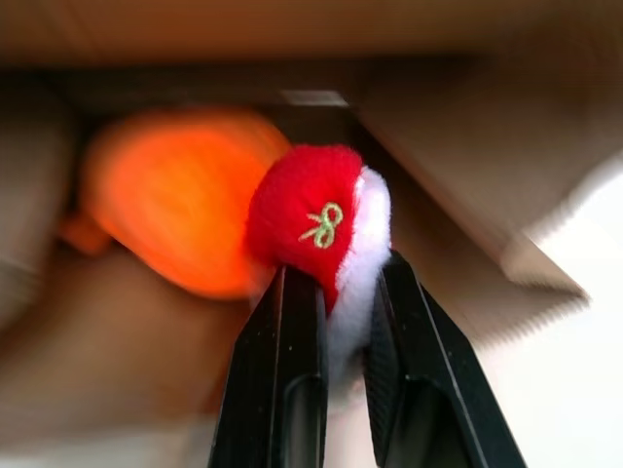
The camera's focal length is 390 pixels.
**depth from camera for pixel (x=400, y=338)**
about 6.2 centimeters

**depth from camera for the orange toy at (x=176, y=215)**
about 10.7 centimeters

**depth from camera for the red toy at (x=317, y=219)**
about 7.4 centimeters

